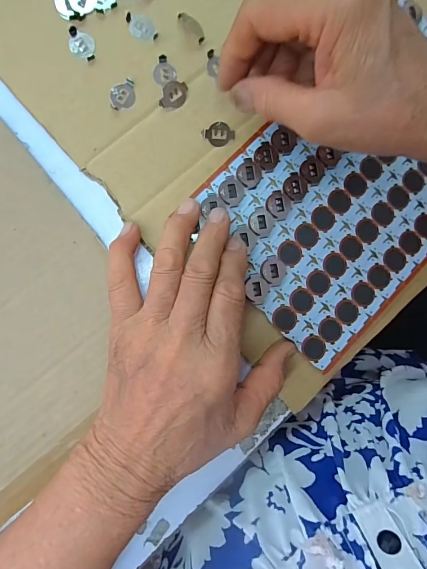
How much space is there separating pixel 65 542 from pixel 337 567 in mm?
140

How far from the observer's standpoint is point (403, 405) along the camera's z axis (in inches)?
10.91

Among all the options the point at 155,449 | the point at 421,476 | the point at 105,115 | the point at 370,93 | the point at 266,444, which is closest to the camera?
the point at 370,93

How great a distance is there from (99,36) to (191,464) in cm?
28.2

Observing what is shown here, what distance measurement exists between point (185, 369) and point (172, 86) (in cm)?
19.0

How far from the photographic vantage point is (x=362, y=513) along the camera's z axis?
206 millimetres

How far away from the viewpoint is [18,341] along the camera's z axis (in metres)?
0.236

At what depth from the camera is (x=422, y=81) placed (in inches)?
6.66

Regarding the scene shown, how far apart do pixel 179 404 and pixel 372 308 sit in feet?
0.524

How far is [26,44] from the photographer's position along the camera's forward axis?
0.240 m

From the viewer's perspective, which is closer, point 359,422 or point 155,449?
point 155,449

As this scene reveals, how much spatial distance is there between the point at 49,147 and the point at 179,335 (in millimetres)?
157

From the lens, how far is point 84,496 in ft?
0.639

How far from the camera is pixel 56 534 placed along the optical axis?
190mm

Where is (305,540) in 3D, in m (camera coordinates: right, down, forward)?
(0.052, 0.147, 0.207)

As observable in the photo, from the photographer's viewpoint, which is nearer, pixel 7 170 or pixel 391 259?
pixel 7 170

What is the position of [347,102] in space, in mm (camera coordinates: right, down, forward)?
(66, -89, 177)

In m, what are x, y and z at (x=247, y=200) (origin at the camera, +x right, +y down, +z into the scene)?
(0.024, -0.059, 0.255)

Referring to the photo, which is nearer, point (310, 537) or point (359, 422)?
point (310, 537)

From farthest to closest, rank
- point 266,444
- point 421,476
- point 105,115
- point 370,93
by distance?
point 266,444 > point 105,115 > point 421,476 > point 370,93

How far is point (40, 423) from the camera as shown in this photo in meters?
0.234

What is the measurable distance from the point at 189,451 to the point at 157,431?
0.90 inches

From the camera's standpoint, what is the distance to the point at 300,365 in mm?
259
